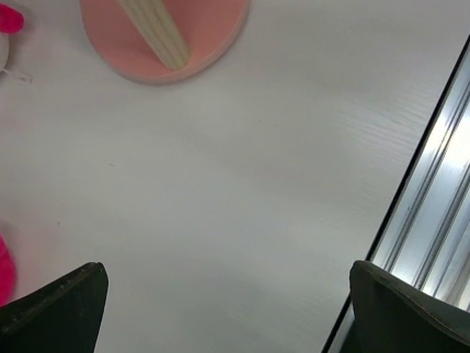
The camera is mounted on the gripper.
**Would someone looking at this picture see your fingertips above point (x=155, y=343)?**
yes

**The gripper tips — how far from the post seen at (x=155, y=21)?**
272 mm

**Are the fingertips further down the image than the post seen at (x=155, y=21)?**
yes

